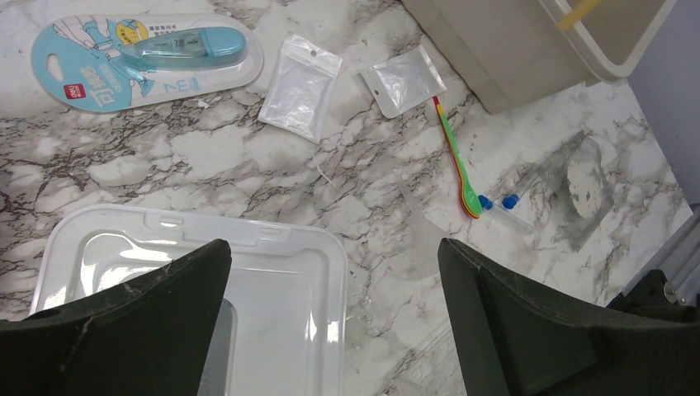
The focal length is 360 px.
Distance-wise, which is closer to the fingertips: the white lid at x=281, y=322 or the beige bin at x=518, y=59?

the white lid

